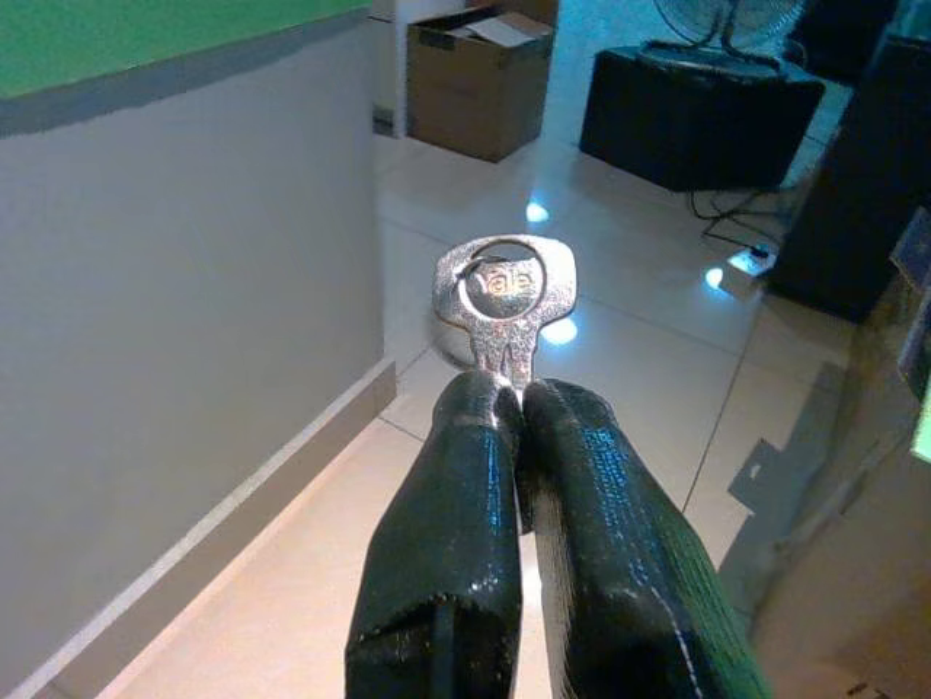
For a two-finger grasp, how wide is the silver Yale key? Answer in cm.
2.8cm
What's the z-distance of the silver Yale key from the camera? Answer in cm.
12.0cm
